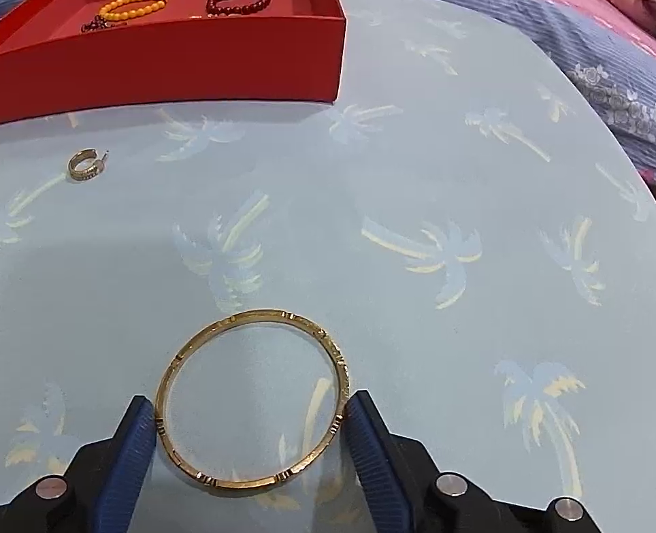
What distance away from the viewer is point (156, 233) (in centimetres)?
15.6

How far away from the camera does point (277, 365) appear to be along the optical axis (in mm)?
131

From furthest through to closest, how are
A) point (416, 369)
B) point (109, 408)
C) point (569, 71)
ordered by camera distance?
point (569, 71) > point (416, 369) > point (109, 408)

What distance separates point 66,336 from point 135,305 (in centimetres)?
2.8

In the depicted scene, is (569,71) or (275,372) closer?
(275,372)

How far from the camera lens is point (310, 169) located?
18.7 centimetres

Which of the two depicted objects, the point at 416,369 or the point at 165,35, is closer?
the point at 416,369

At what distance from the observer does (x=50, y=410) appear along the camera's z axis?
0.359ft

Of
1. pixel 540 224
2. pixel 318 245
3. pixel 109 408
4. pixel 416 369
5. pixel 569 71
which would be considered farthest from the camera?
pixel 569 71

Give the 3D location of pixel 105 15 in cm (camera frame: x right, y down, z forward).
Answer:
(-18.7, -23.4, 29.3)

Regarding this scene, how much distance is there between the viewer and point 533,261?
0.564 feet

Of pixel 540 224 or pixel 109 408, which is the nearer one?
pixel 109 408

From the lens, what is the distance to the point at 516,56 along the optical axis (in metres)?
0.319

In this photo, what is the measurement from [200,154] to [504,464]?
178 mm

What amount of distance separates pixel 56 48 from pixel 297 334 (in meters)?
0.192

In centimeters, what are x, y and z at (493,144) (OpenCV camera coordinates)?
(9.5, -6.9, 22.0)

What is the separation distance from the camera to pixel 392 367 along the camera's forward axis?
0.135 meters

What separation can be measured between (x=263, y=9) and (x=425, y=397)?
0.330m

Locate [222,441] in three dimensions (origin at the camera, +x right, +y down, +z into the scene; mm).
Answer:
(-30, 52, 114)

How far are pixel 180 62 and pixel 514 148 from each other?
188mm

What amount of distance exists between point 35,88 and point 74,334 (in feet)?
0.525

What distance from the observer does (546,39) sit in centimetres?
43.4

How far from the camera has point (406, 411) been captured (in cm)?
12.7
